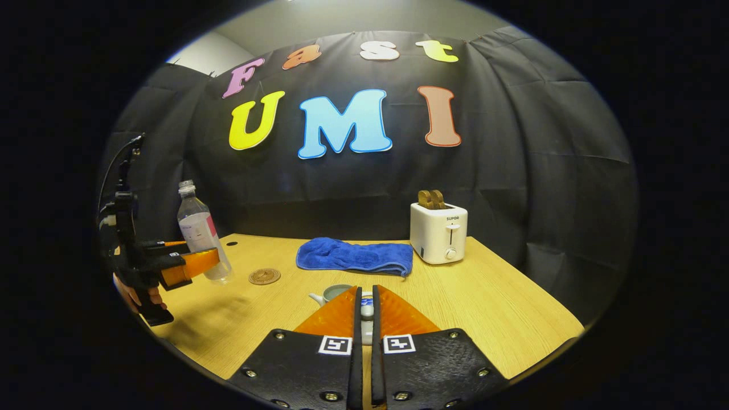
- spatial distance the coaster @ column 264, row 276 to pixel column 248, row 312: 158 millimetres
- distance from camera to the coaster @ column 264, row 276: 398 millimetres
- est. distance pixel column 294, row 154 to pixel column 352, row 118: 279 millimetres
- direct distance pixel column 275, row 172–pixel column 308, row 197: 192 millimetres
